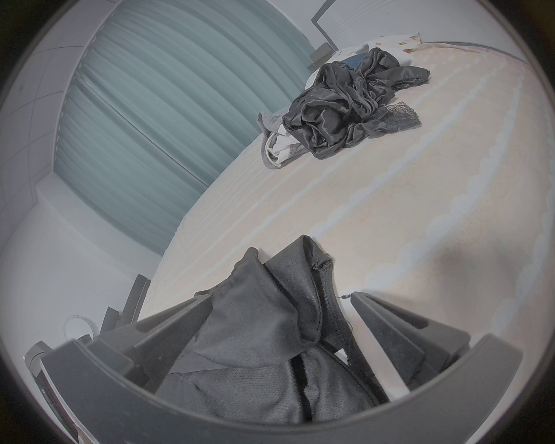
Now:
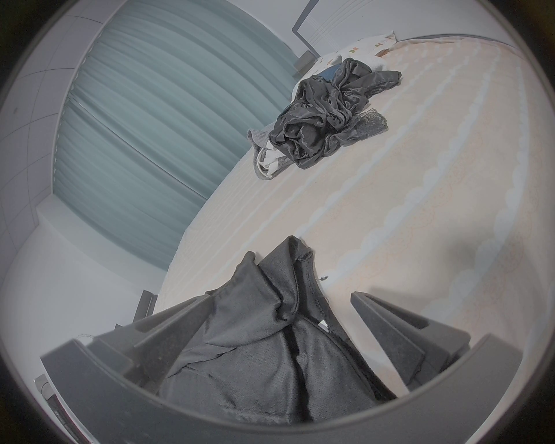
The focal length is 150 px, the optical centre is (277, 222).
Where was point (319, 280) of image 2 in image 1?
[340, 298]
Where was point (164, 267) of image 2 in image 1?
[160, 252]
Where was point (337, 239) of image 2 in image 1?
[365, 248]
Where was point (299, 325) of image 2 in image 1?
[311, 352]
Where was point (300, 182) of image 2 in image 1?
[316, 173]
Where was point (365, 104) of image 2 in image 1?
[392, 97]
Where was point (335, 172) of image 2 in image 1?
[360, 165]
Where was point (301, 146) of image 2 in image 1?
[320, 132]
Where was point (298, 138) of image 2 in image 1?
[318, 123]
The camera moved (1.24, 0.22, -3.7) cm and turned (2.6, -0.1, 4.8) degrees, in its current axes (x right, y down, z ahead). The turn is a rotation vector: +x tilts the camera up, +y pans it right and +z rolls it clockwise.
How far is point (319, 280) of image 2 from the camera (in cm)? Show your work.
Match in image 1: (340, 298)
Lens distortion: too large to triangulate
Depth by eye ≈ 13.7 cm
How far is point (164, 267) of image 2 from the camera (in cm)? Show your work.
Match in image 1: (160, 252)
Lens distortion: too large to triangulate
Depth by eye ≈ 203.5 cm
